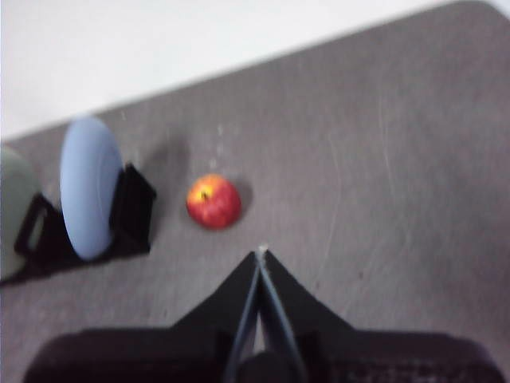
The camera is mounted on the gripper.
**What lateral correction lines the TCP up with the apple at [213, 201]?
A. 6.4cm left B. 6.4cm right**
A.

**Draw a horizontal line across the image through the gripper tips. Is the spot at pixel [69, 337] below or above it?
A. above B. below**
B.

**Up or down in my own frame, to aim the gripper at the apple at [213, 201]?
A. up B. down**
B.

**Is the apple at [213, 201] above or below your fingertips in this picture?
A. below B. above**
B.

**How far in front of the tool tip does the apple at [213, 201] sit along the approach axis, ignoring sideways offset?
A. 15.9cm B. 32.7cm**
B.

